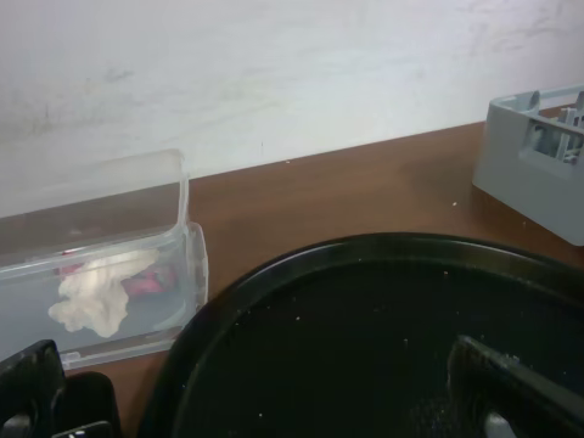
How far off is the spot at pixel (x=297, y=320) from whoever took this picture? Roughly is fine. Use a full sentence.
The distance from the camera to the spot at pixel (x=297, y=320) is 34 centimeters.

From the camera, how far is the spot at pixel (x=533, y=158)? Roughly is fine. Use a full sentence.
The spot at pixel (x=533, y=158) is at a depth of 43 centimeters.

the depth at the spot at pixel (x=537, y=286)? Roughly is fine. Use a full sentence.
Judging by eye, the spot at pixel (x=537, y=286) is 35 centimeters from the camera.

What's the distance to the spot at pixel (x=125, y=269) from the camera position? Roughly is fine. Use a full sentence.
In camera coordinates, the spot at pixel (x=125, y=269) has a depth of 28 centimeters.

